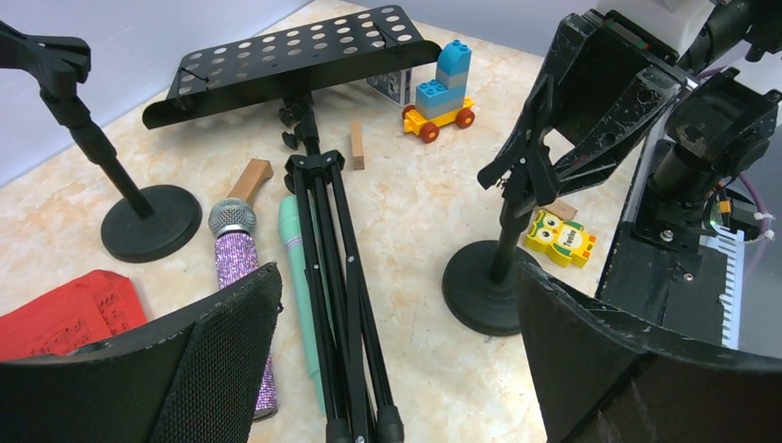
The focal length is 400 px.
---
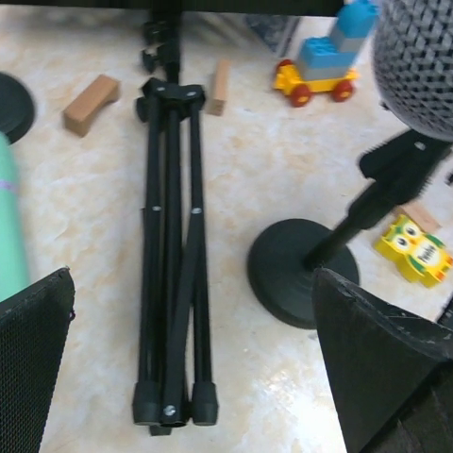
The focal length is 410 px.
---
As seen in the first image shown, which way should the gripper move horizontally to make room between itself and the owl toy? left
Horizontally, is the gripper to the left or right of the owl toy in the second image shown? left
